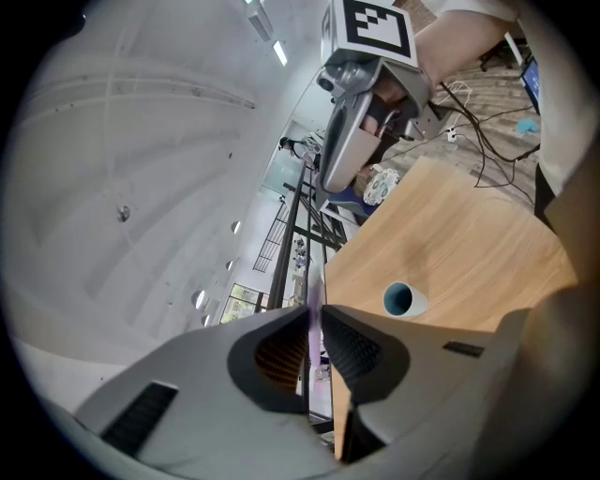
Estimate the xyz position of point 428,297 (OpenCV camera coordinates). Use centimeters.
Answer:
(33.8, 17.0, 30.4)

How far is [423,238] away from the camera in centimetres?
38.8

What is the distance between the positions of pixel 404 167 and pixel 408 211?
1623mm

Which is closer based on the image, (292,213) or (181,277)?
(292,213)

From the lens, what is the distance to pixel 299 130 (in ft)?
13.939

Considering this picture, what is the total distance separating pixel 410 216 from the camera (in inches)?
18.26

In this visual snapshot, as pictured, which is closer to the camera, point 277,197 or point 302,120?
point 302,120

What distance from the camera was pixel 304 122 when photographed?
4.041 m

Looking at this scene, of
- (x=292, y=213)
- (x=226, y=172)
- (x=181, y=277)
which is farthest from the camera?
(x=226, y=172)

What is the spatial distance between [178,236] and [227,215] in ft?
9.196

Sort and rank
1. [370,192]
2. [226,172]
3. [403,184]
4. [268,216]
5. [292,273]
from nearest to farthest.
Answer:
[403,184], [370,192], [226,172], [268,216], [292,273]

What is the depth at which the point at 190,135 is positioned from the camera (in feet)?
6.955

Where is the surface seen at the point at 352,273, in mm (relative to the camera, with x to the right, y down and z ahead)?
(215, 177, 659)

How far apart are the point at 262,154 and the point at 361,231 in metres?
5.162

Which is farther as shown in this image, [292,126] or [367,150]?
[292,126]

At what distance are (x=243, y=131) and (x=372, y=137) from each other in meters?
5.737

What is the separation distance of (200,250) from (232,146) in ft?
13.601

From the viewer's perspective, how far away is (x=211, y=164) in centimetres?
349.0

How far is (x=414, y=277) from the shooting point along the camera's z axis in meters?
0.371

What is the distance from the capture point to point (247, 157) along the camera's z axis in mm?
4545

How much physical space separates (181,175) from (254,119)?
3053mm

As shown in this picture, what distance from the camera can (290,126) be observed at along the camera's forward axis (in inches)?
163.17

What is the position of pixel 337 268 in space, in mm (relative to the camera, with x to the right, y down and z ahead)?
(169, 183, 793)
